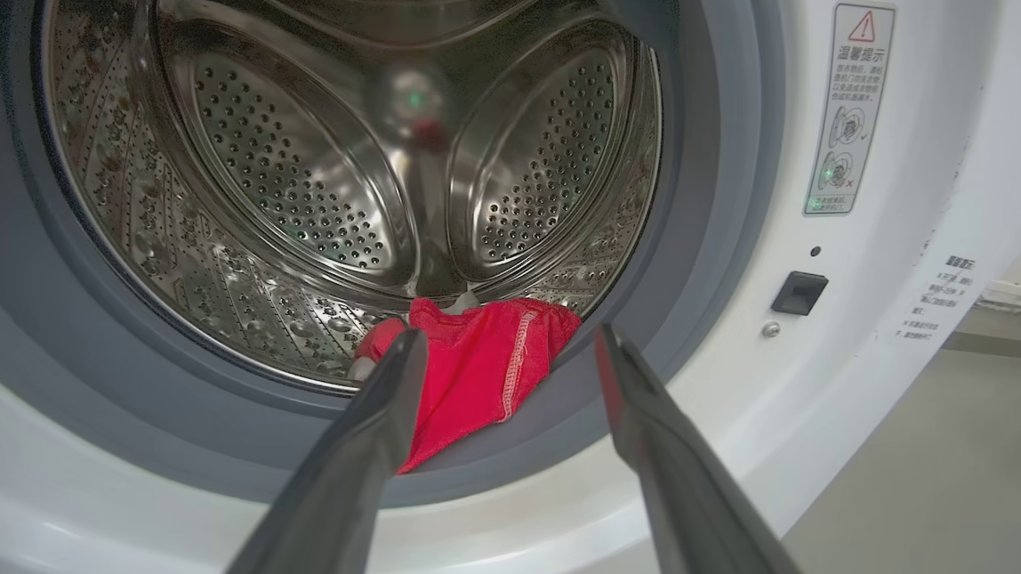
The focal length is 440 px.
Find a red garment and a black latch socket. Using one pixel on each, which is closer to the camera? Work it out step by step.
Red garment: at (477, 372), depth: about 24.3 cm
Black latch socket: at (799, 294), depth: about 20.3 cm
Depths: 20.3 < 24.3
Closer to the camera: black latch socket
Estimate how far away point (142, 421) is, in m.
0.186
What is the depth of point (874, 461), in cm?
76.2
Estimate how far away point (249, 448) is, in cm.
21.4
